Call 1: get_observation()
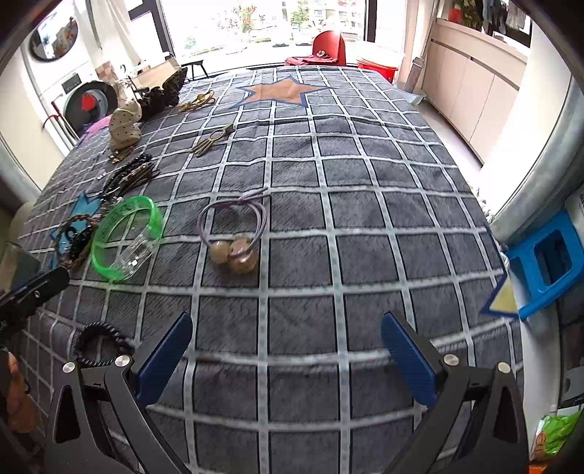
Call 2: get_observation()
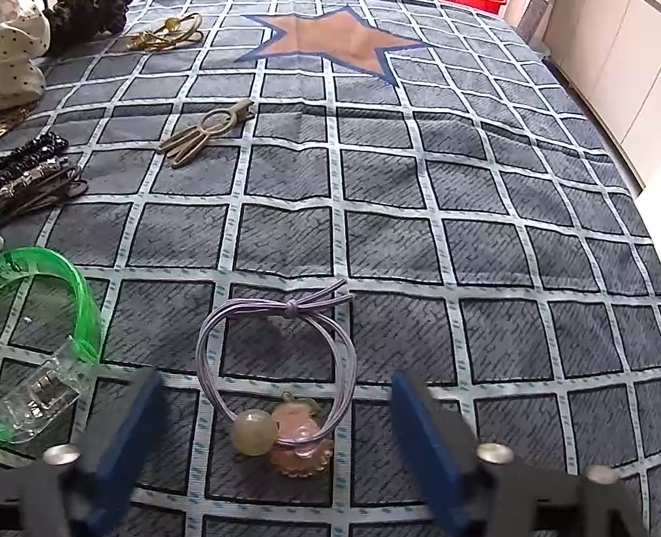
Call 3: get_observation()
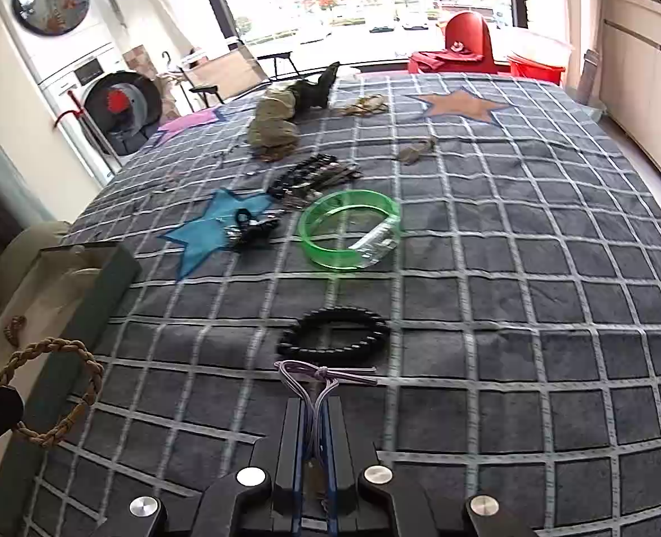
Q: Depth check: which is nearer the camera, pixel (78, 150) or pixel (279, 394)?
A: pixel (279, 394)
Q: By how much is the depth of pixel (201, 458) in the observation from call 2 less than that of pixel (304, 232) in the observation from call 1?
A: 4.2cm
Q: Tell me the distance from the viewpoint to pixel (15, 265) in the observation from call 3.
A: 55.4cm
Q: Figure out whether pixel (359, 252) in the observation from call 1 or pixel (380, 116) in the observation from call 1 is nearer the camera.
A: pixel (359, 252) in the observation from call 1
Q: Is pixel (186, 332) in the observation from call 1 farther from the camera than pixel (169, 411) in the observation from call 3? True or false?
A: false
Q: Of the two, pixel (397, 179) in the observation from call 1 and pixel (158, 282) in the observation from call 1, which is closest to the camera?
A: pixel (158, 282) in the observation from call 1
